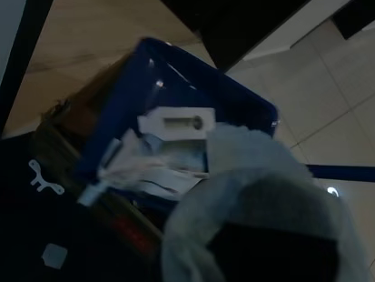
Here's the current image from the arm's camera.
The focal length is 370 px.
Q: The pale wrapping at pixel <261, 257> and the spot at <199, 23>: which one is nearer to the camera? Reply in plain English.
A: The pale wrapping at pixel <261, 257> is closest.
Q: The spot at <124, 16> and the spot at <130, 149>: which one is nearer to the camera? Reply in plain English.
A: The spot at <130, 149> is closest.
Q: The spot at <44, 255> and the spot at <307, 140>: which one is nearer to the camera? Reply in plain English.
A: The spot at <44, 255> is closest.
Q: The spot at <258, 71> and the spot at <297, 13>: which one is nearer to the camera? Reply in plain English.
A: The spot at <297, 13> is closest.
